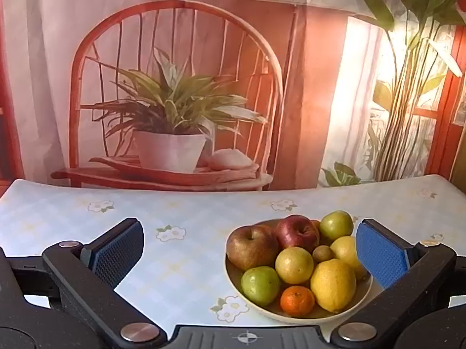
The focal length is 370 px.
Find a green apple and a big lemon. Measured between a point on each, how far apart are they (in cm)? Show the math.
Green apple: at (259, 282), depth: about 40.0 cm
Big lemon: at (333, 282), depth: about 39.4 cm
Offset across the image: about 8.5 cm
Depth offset = 40.0 - 39.4 = 0.6 cm
Straight-line distance = sqrt(offset across the image^2 + depth offset^2) = sqrt(8.5^2 + 0.6^2) = 8.5 cm
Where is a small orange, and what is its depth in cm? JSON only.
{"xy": [298, 299], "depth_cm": 38.7}
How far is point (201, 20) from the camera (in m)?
0.618
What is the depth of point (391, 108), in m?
0.771
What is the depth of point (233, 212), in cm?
59.5
